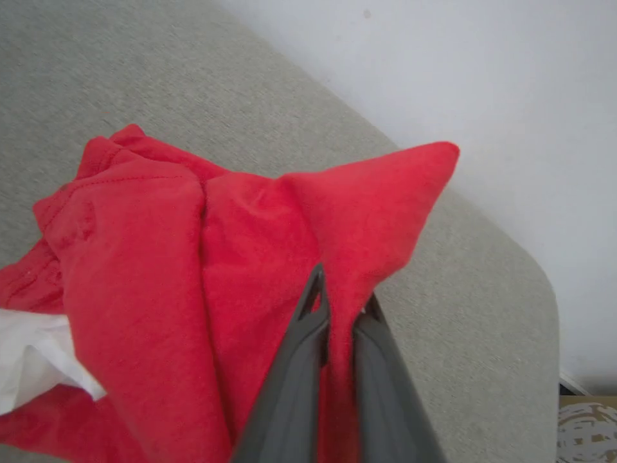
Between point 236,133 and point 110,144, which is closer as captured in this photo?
point 110,144

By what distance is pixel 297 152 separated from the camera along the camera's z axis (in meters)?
0.282

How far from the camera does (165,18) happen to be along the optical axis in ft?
0.946

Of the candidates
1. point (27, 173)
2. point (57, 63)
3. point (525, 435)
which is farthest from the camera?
point (525, 435)

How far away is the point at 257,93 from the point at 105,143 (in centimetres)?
14.2

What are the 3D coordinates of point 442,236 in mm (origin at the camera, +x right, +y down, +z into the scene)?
(138, 6, 316)

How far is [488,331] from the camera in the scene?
0.958 ft

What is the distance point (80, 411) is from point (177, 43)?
0.277 m

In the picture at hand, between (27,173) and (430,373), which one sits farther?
(430,373)

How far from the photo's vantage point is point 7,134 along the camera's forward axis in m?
0.194

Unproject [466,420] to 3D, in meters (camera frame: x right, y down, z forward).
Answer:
(0.128, 0.154, 0.244)

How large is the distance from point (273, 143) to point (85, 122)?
5.10 inches

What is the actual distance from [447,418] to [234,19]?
421 millimetres

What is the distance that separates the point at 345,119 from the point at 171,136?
17.5cm

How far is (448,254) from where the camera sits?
310 millimetres

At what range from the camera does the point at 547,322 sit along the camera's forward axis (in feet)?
1.133

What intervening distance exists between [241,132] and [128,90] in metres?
0.083

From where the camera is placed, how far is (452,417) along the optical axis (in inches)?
9.42

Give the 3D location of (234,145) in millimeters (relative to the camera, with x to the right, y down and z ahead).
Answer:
(-58, -69, 258)

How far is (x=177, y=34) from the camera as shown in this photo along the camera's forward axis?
0.286 m

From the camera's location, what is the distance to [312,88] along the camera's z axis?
33.3 centimetres

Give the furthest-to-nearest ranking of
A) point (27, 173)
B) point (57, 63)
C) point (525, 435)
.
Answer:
point (525, 435) > point (57, 63) > point (27, 173)

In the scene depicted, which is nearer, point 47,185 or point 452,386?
point 47,185
